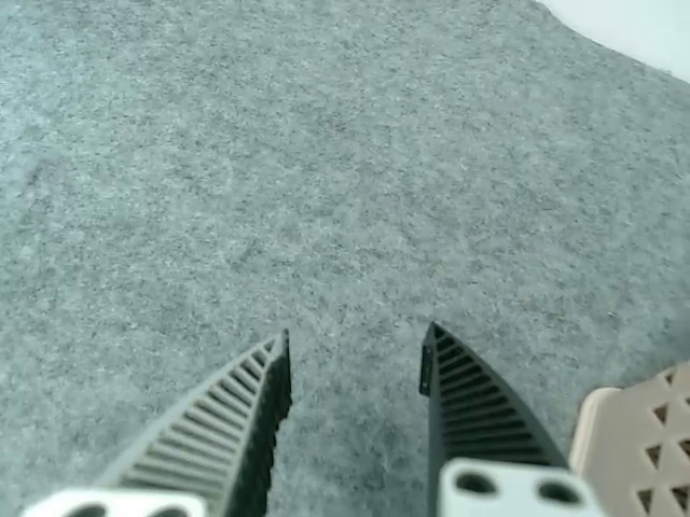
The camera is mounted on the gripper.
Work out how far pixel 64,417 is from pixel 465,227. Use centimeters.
17.8
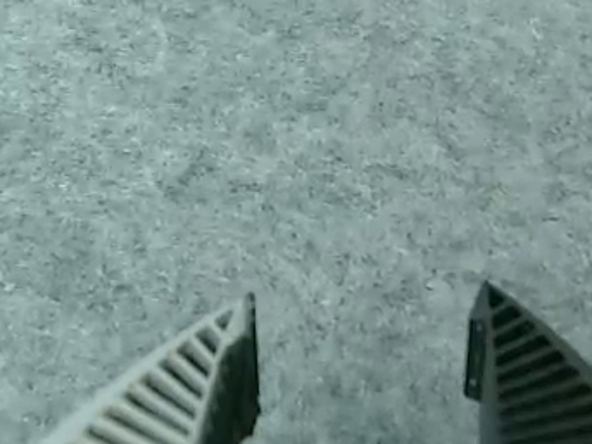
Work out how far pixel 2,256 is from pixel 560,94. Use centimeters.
16.0
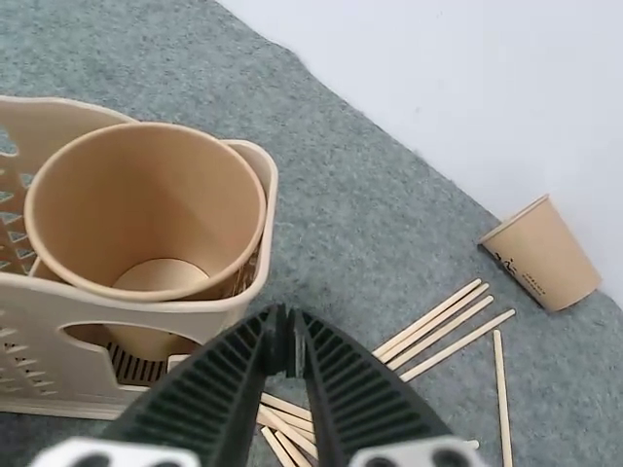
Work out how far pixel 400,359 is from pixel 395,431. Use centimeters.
29.1
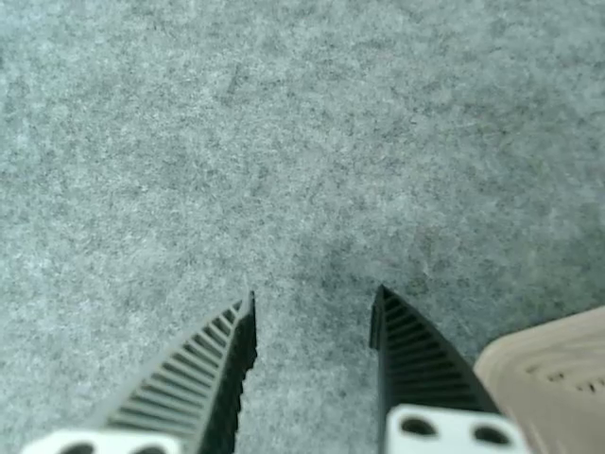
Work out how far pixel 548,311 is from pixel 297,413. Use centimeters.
10.2
